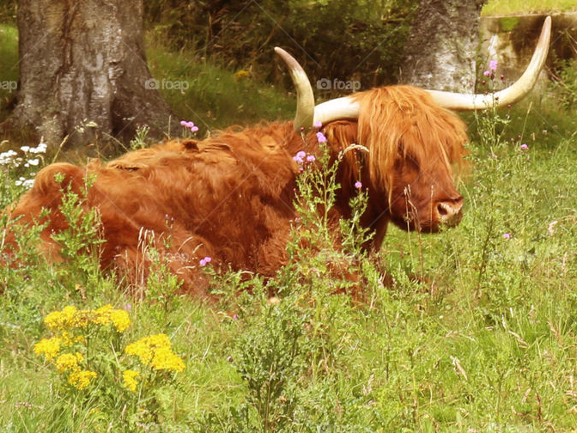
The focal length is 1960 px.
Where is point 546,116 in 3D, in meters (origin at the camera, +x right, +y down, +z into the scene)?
(2.88, -1.12, 21.81)

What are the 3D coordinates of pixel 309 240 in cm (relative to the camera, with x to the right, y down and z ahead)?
(10, 12, 950)

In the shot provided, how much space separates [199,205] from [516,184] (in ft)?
5.52

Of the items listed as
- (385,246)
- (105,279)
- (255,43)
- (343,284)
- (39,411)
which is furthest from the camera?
(255,43)

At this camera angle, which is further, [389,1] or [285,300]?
[389,1]

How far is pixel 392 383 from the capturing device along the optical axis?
6.52 meters

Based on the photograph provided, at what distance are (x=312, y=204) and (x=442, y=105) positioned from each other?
115 inches

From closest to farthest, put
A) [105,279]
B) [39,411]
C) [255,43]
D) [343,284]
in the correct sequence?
[39,411] < [343,284] < [105,279] < [255,43]

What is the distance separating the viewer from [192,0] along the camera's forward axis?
24.7 metres

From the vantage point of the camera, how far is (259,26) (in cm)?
2442

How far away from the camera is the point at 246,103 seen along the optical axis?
65.2 ft

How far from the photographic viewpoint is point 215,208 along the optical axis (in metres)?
10.1

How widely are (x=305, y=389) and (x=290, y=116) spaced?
13.7 meters

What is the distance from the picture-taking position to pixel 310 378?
7113mm

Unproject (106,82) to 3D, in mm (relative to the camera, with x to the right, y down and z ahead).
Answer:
(-1388, -1028, 15002)

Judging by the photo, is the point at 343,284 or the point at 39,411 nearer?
the point at 39,411

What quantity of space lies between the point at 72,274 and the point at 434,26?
1096 centimetres

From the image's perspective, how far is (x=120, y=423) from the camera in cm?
592

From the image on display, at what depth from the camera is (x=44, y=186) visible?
972cm

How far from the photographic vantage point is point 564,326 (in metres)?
8.15

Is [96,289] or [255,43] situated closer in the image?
[96,289]

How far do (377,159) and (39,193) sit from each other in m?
1.71

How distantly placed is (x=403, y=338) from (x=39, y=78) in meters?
8.83
